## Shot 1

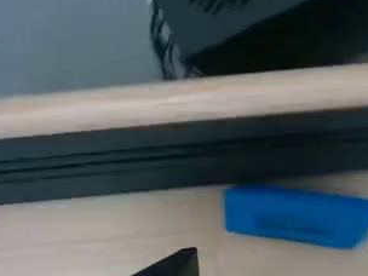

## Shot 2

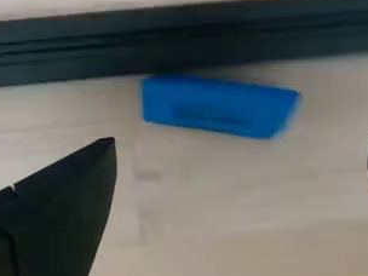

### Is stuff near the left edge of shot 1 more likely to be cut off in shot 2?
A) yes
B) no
A

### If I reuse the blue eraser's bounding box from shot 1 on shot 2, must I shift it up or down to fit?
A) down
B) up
B

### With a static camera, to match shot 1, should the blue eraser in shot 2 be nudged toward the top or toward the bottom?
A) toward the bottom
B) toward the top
A

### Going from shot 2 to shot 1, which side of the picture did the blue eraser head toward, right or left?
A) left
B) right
B

